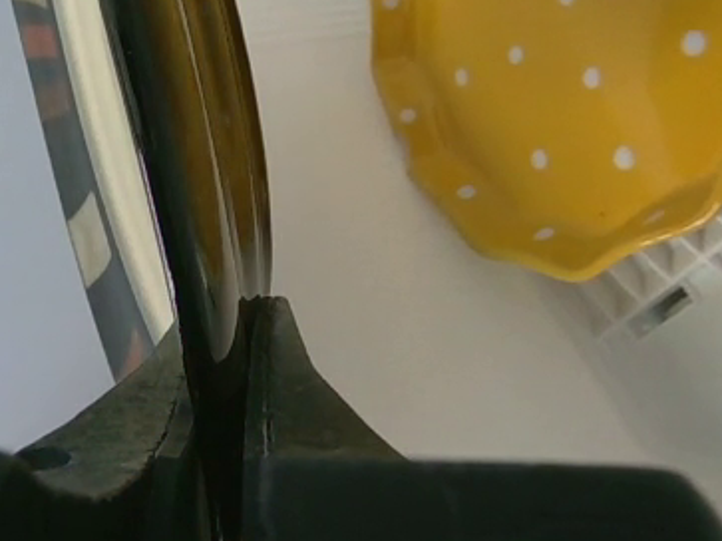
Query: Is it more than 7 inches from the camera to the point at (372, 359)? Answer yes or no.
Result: Yes.
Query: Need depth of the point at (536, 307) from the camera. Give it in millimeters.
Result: Roughly 330 millimeters from the viewpoint.
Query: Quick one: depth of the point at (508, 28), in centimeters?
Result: About 28.1 centimeters.
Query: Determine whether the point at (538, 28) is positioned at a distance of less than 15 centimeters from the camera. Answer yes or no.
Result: No.
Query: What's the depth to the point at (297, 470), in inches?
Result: 1.3 inches, roughly.
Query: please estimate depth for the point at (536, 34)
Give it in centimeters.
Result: Close to 27.2 centimeters.
